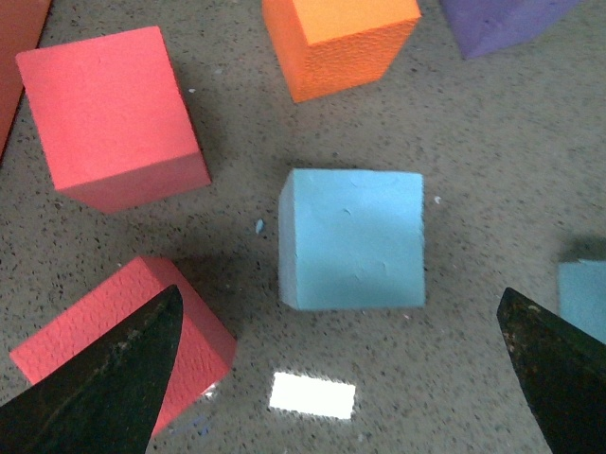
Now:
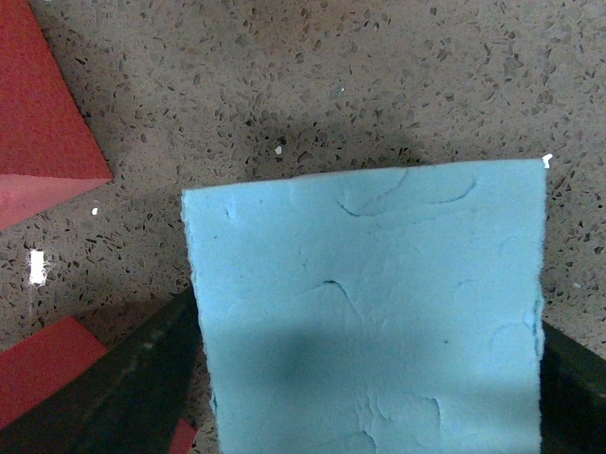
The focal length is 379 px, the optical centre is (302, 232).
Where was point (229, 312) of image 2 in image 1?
[307, 215]
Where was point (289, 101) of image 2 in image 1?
[311, 156]
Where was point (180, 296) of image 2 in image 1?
on the gripper
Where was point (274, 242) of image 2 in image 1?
[326, 190]
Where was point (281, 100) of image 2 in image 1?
[307, 155]
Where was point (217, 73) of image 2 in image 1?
[274, 138]
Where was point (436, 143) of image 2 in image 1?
hidden
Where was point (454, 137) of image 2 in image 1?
hidden
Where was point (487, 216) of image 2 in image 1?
[405, 191]
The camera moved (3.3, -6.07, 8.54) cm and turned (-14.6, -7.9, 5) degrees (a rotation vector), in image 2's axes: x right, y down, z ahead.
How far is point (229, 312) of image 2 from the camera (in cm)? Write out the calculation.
In image 1: (307, 215)
Lens distortion: small
Without the rotation = (307, 215) rotated by (14.6, 7.9, -5) degrees = (355, 111)
Parallax in y = 111 - 312 = -201 px
Pixels from centre = 111 - 232 = -121 px
Depth = (focal length · move down - pixels from centre · move ahead) / parallax = (379 · (-6.07) - (-121) · 8.54) / (-201) = (-2300.53 - (-1033.34)) / (-201) = -1267.19 / (-201) = 6.3 cm
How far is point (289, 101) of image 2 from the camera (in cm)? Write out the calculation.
In image 1: (311, 156)
Lens distortion: small
Without the rotation = (311, 156) rotated by (14.6, 7.9, -5) degrees = (355, 43)
Parallax in x = 355 - 289 = 66 px
Pixels from centre = 355 - 302 = 53 px
Depth = (focal length · move right - pixels from centre · move ahead) / parallax = (379 · 3.3 - 53 · 8.54) / 66 = (1250.7 - 452.62) / 66 = 798.08 / 66 = 12.1 cm
